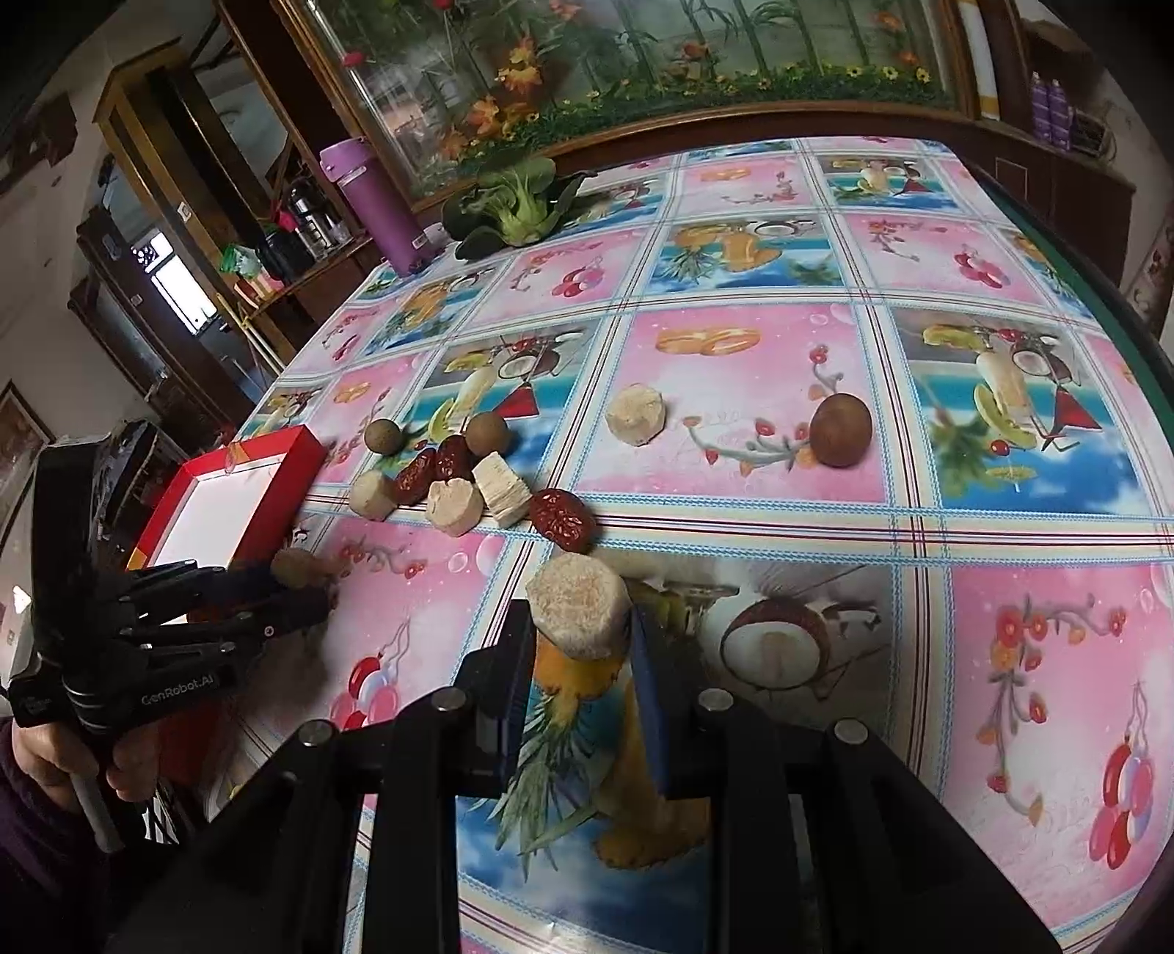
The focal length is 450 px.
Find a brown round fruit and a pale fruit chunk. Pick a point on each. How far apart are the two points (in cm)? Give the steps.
Brown round fruit: pixel (841, 425), depth ≈ 13.4 cm
Pale fruit chunk: pixel (580, 604), depth ≈ 11.1 cm
Offset across the image ≈ 10.2 cm
Depth offset = 13.4 − 11.1 = 2.3 cm
Total distance = √(offset across the image² + depth offset²) = √(10.2² + 2.3²) = 10.5 cm
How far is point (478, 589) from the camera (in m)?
0.172
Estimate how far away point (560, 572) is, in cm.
11.6
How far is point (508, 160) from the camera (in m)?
0.356
